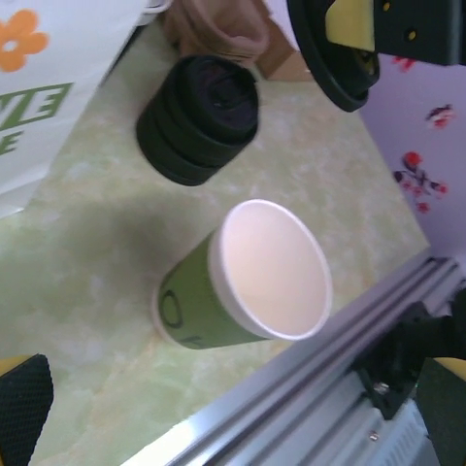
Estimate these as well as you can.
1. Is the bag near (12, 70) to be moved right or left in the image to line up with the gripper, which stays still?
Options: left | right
right
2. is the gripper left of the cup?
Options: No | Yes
Yes
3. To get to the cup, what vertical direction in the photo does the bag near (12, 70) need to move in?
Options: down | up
down
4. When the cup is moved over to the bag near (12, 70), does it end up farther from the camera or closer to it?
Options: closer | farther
closer
